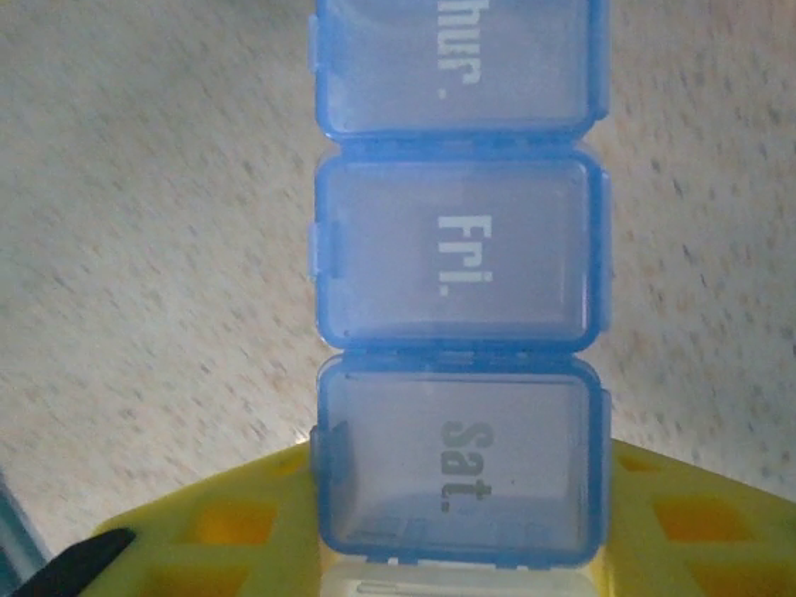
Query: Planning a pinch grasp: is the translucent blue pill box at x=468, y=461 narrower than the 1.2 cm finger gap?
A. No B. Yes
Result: A
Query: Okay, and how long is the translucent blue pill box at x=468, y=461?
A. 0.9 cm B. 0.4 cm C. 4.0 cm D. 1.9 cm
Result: C
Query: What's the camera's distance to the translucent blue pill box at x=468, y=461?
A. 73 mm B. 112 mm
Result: A
